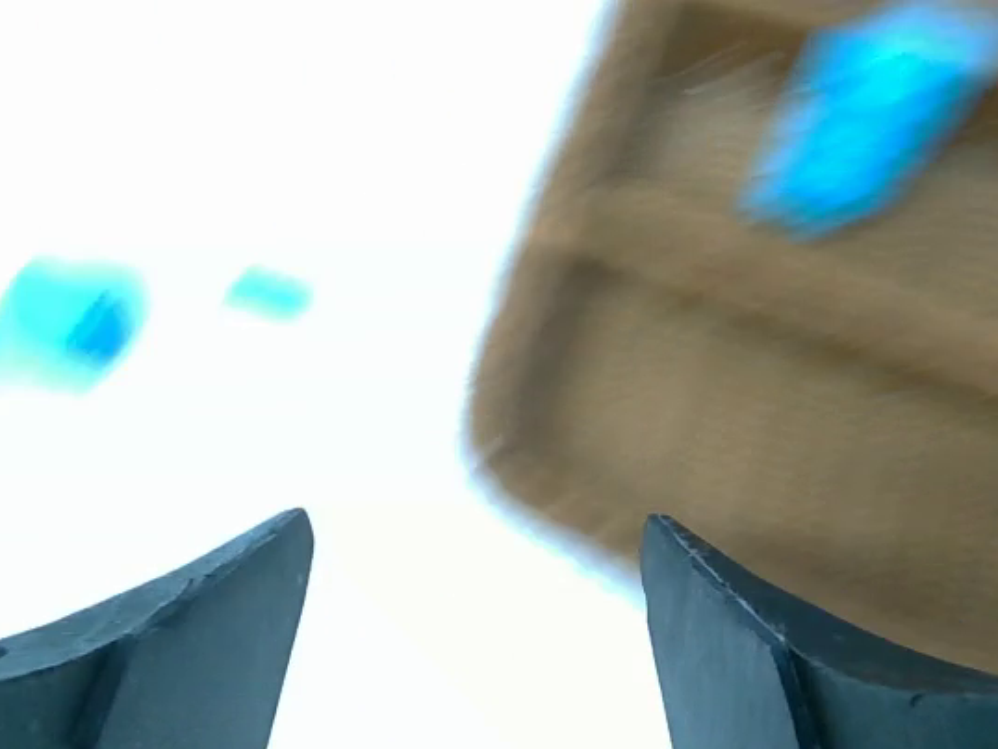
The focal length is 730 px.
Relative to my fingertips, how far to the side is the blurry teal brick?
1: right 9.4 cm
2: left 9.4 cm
2: left 9.4 cm
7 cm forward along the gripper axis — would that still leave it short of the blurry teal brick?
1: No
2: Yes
2: Yes
